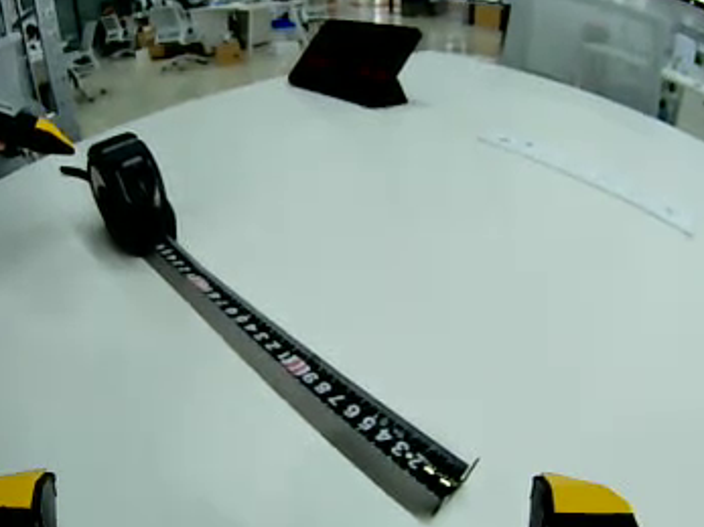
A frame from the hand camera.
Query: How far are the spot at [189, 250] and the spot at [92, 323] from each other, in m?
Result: Best guess: 0.095 meters.
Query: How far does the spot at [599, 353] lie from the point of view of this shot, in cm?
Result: 24.1 centimeters, roughly.
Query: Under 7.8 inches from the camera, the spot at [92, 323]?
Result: no
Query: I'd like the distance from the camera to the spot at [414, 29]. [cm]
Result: 57.3 centimeters or so.
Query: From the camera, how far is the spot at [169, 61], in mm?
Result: 3972 millimeters from the camera.
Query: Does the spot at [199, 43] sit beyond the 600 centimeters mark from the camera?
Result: no
